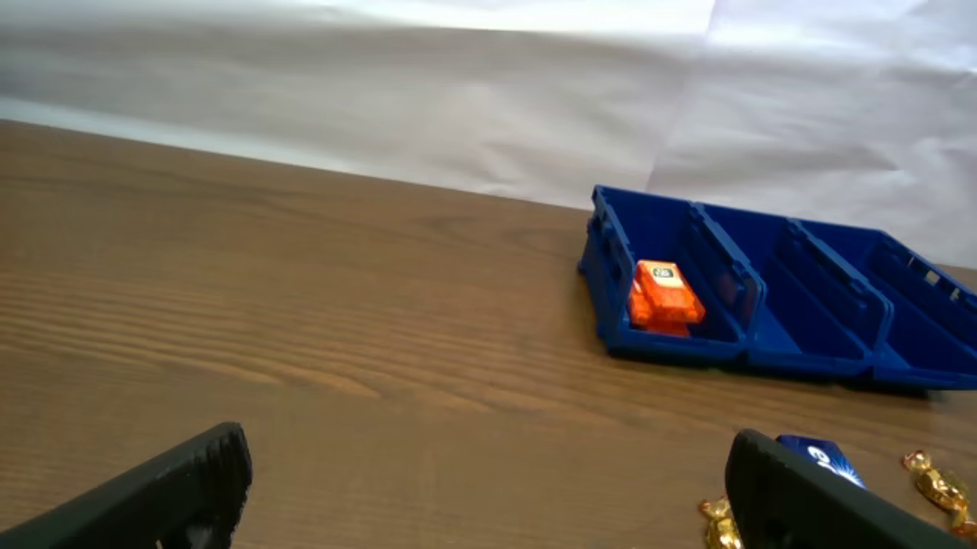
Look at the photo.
Q1. By how much, and which way, is the gold candy near 941,487 off to the side of the gripper?
A1. Just about 285 millimeters to the right.

Q2. Wrist camera view: which way, up or down, to aim the gripper at the gold candy near 941,487?
A2. The gripper should go down.

Q3. Say the depth of the gold candy near 941,487.
A3. 315 millimeters, roughly.

